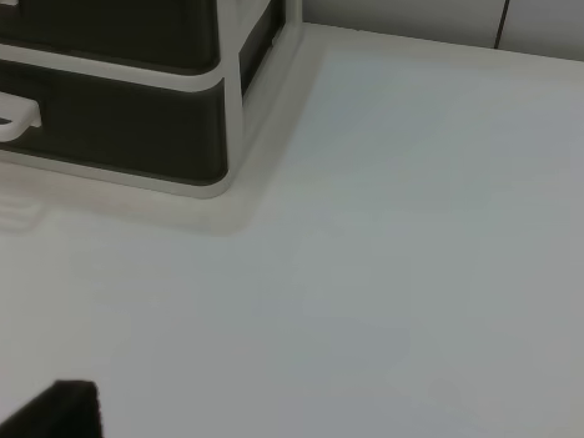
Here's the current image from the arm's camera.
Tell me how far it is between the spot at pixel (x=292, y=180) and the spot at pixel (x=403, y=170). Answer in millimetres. About 80 mm.
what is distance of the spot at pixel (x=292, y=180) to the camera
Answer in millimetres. It's 530 mm away.
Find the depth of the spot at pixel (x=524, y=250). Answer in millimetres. It's 490 mm away.
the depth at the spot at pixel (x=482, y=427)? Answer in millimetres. Close to 406 mm.
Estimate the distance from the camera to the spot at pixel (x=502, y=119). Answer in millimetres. Its depth is about 578 mm.
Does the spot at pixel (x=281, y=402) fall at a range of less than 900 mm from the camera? yes
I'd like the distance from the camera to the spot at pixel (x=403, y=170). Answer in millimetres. Roughly 538 mm.
